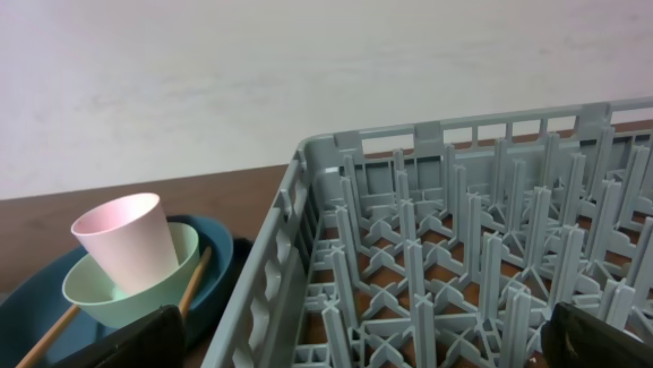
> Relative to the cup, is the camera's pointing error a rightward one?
yes
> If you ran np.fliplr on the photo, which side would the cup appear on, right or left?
right
